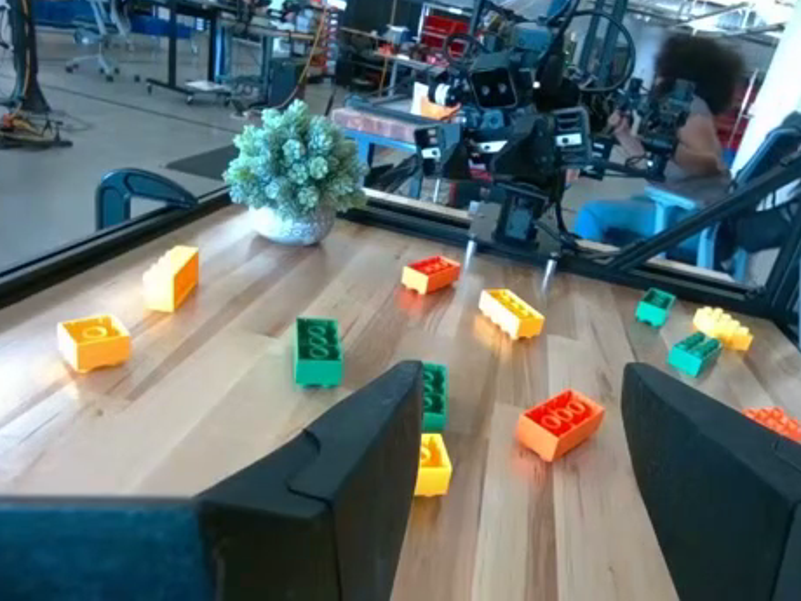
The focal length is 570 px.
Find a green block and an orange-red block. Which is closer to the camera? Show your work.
Green block: at (316, 330), depth ≈ 43.7 cm
Orange-red block: at (556, 425), depth ≈ 39.2 cm
Compare the depths: 39.2 < 43.7
Closer to the camera: orange-red block
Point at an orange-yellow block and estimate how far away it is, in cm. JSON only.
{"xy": [91, 337], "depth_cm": 36.3}
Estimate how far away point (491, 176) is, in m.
0.583
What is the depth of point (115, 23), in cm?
493.9
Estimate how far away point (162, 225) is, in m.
0.593
